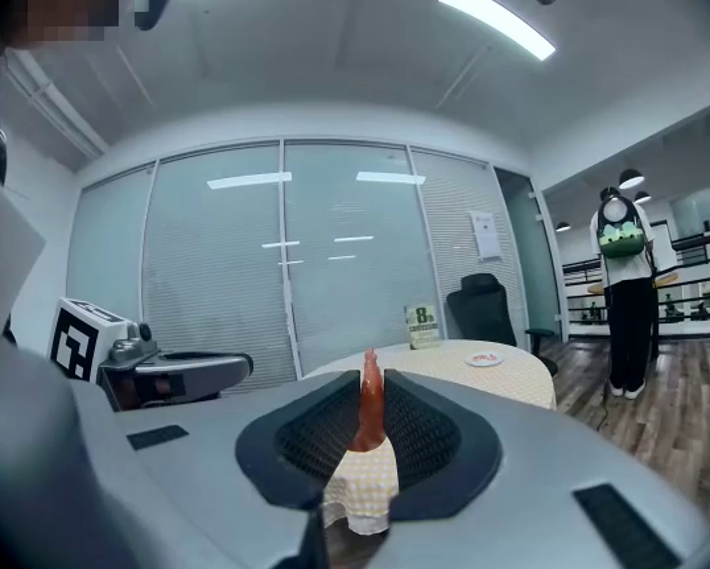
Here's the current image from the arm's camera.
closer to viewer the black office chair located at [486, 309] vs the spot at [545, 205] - The black office chair located at [486, 309].
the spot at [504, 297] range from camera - 135 centimeters.
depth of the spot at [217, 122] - 124 centimeters.
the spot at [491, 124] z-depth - 187 centimeters.
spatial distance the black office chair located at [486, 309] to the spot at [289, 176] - 178 centimeters.
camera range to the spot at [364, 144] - 147 centimeters.
